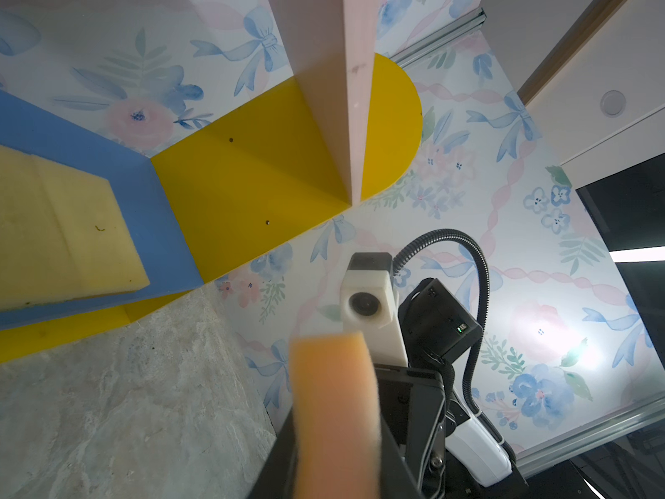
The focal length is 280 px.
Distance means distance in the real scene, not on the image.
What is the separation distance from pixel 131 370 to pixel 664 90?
2.35 meters

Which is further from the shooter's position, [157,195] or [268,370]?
[268,370]

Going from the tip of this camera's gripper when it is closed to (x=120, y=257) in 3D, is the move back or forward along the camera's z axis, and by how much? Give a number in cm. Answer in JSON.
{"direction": "forward", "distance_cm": 17.6}

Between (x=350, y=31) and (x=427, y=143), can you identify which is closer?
(x=350, y=31)

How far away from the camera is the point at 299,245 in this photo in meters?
0.81

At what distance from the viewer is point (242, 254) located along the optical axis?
0.42 meters

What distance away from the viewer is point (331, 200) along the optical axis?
1.349 ft

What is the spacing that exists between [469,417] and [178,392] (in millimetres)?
454

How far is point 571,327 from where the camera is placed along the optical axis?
69.4 centimetres

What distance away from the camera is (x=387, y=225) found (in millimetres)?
776

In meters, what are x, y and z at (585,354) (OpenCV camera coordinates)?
(0.635, 0.245, 0.690)

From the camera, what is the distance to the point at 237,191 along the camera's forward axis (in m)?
0.42

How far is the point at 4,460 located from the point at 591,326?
1.05 m

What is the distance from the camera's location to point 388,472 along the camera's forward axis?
62mm

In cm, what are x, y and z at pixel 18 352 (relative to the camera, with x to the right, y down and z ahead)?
(-32.9, 10.0, 28.9)

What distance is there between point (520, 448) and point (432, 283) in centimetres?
73.2

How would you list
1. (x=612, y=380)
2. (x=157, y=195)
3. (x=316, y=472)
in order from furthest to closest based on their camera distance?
(x=612, y=380), (x=157, y=195), (x=316, y=472)

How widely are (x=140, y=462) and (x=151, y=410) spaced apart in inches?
2.53

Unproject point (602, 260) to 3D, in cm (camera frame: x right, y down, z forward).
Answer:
(66.9, 2.5, 68.8)

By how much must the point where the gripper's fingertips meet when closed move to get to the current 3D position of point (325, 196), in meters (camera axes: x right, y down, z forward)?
(-0.010, -0.125, 0.319)

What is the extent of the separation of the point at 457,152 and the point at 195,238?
0.69 m

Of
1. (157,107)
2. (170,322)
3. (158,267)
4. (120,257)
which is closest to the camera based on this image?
(120,257)

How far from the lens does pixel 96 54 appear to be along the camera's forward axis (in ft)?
1.47

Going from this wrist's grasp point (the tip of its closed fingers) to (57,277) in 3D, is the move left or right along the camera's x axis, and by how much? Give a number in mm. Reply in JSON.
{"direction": "left", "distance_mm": 203}

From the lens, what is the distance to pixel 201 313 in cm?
63.0

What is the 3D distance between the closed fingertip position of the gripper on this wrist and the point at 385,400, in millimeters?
111

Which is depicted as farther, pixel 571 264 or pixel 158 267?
pixel 571 264
